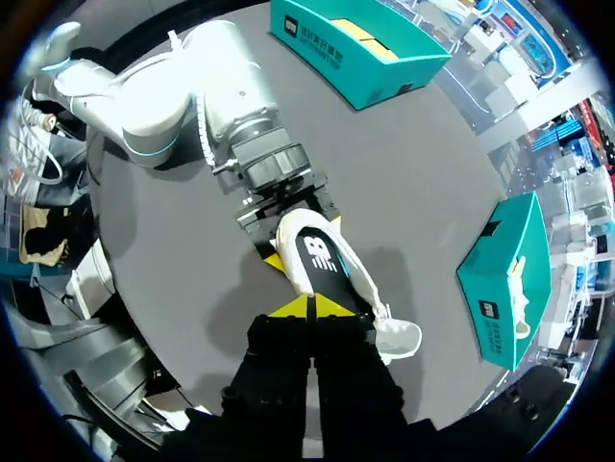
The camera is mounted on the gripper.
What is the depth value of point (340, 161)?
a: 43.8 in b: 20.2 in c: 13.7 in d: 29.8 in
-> c
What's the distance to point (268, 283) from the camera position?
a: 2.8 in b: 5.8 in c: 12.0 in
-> c
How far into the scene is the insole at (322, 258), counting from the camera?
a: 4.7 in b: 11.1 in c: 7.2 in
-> b
